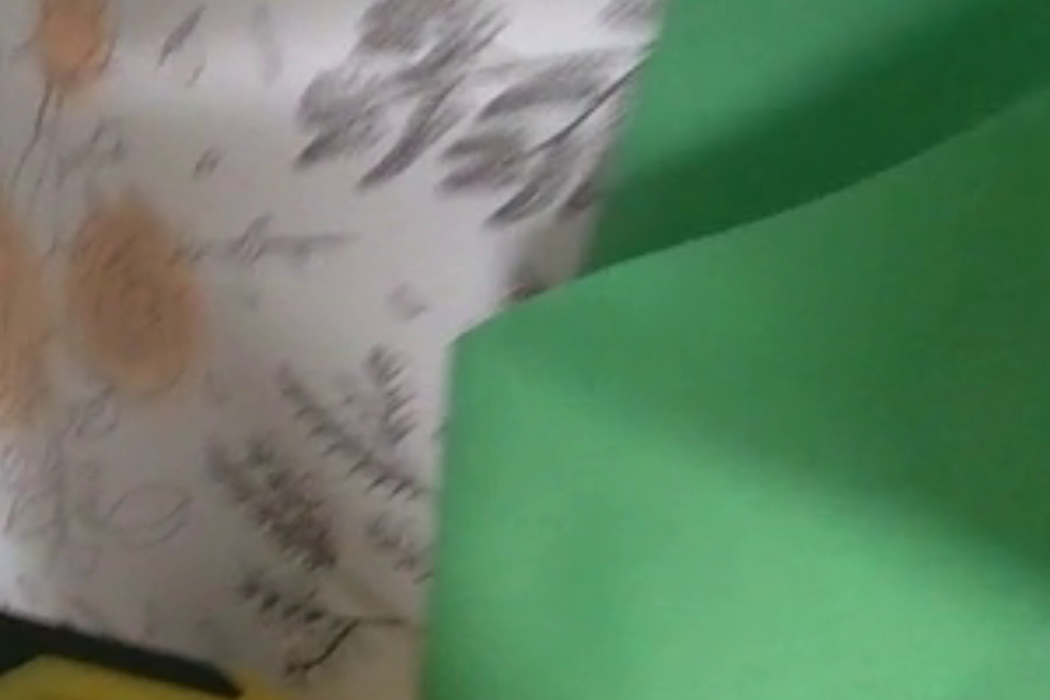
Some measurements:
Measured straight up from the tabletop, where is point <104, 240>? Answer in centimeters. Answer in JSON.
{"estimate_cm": 0.0}
